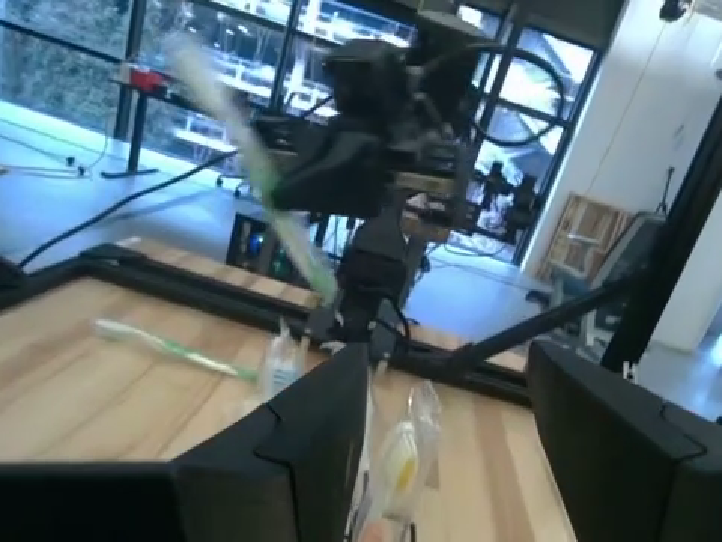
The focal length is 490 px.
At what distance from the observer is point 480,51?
364mm

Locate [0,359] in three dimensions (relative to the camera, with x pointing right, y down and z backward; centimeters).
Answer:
(-33.1, 8.2, -48.0)

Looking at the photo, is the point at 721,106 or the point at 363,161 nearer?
the point at 363,161

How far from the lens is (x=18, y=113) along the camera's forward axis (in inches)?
184.37

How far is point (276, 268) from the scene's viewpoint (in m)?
2.25

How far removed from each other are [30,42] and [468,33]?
17.822 feet

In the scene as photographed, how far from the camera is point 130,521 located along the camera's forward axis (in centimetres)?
3.7

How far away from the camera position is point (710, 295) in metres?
3.82

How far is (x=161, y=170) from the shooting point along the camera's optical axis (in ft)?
15.09

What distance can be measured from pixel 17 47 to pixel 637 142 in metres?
5.49

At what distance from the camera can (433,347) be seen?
72.4cm

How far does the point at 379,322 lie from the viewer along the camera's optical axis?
67.0cm

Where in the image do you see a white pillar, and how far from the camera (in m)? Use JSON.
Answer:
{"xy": [647, 136], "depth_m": 3.981}

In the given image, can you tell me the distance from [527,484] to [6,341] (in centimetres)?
54.6

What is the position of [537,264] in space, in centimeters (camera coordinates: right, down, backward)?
(163.7, -6.2, -436.6)

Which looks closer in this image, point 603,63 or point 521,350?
point 521,350

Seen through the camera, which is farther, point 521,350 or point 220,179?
point 220,179

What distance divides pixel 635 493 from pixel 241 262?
2.58 m
